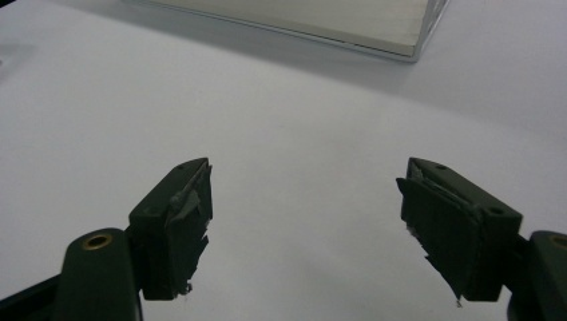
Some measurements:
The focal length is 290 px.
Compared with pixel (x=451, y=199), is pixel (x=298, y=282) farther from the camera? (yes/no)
Yes.
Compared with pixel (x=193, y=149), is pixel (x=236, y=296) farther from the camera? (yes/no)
No.
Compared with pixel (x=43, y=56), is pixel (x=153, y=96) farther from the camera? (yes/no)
No.
